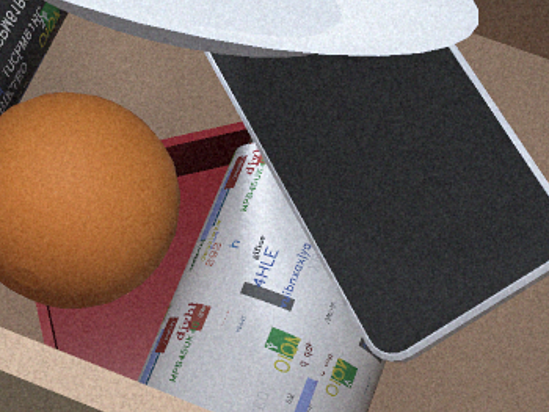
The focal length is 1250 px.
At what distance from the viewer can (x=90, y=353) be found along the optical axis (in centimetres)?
47.8

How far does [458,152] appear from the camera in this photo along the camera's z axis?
39.4 centimetres

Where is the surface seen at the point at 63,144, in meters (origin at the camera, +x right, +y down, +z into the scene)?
(-0.068, -0.020, 0.402)

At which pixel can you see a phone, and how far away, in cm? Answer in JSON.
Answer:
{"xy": [402, 184], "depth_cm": 39.8}

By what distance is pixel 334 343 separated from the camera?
1.342ft

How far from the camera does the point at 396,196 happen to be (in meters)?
0.398

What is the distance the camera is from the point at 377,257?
0.395 metres

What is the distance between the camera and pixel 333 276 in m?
0.400

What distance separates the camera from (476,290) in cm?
38.1

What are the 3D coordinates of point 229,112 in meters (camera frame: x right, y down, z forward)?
(-0.019, -0.040, 0.528)

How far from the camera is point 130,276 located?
42.0 centimetres

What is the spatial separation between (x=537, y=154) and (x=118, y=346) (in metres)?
0.192
